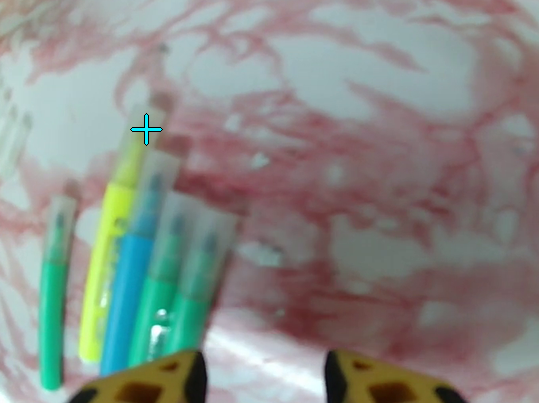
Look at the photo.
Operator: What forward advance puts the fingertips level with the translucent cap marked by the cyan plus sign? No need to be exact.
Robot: 8 centimetres
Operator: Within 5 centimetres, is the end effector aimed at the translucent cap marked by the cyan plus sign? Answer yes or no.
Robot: No
